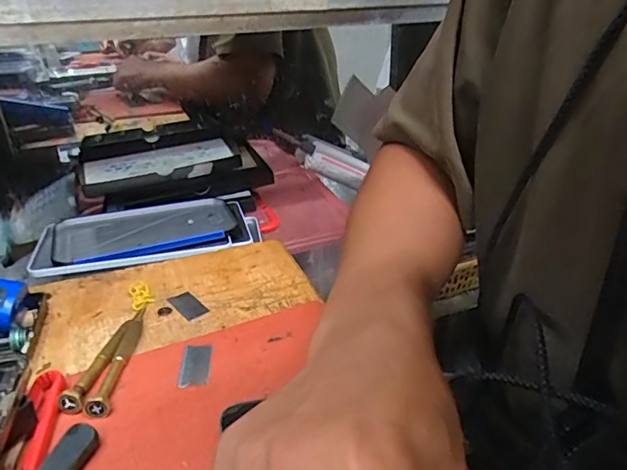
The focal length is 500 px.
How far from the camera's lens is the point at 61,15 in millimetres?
351

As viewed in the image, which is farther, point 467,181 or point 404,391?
point 467,181

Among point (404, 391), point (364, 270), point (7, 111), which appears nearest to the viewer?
point (404, 391)

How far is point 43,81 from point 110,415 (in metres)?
0.804

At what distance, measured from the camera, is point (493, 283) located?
13.28 inches

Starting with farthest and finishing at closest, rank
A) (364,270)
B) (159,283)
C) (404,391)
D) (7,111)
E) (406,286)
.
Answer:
(7,111) > (159,283) > (364,270) > (406,286) > (404,391)

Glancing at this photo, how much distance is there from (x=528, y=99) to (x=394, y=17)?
0.199m

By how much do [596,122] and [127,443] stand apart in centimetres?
29.0

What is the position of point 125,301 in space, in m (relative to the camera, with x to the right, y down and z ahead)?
(-0.151, 0.053, 0.403)

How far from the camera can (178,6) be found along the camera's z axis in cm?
37.1

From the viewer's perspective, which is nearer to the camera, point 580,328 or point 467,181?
point 580,328

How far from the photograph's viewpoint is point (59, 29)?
0.358 m

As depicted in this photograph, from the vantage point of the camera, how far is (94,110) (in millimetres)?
929

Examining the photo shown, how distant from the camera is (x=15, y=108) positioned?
2.641 feet

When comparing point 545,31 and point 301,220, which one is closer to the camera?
point 545,31

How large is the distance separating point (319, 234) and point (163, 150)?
0.233 meters

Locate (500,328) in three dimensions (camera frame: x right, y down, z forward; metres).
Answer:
(0.124, 0.062, 0.333)

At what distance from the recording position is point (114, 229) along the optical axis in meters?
0.520

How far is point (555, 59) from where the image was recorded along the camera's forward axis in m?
0.266

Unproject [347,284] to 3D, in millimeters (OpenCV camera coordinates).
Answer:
(19, 27, 279)

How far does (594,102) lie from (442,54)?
11.4cm

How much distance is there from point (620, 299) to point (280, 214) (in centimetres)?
43.0

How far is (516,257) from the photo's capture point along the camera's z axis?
0.309 metres
